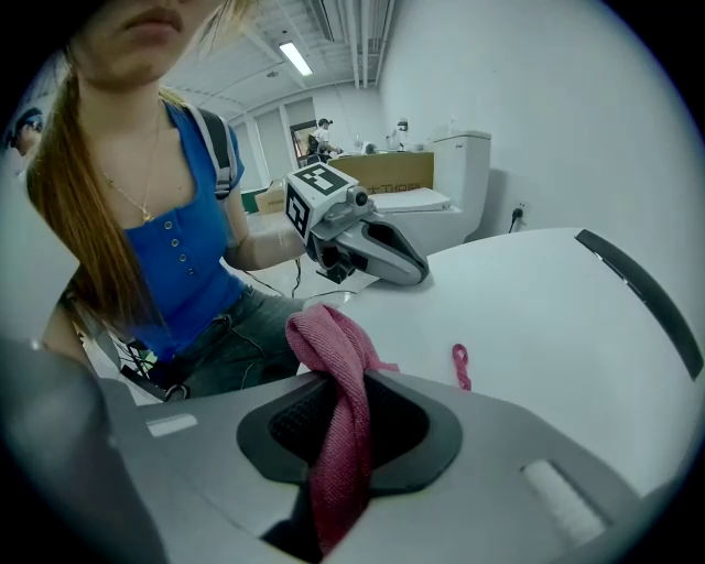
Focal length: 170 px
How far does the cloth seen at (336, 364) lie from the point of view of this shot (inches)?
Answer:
approximately 3.7 inches
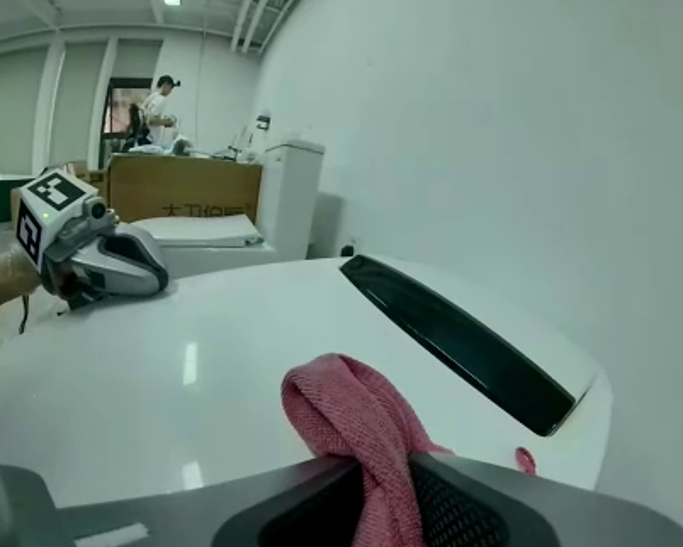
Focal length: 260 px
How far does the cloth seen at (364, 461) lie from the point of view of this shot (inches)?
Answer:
approximately 3.1 inches
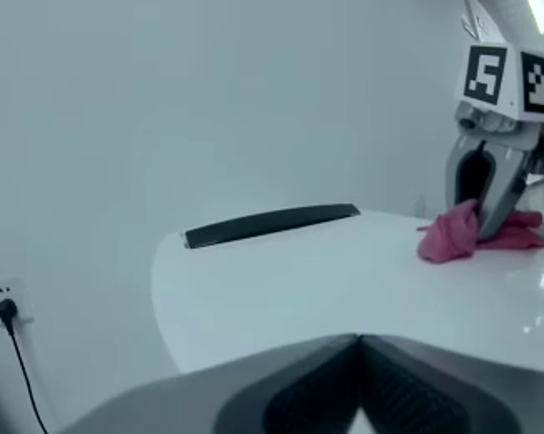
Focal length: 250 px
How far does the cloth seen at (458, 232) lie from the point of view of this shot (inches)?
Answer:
approximately 7.1 inches
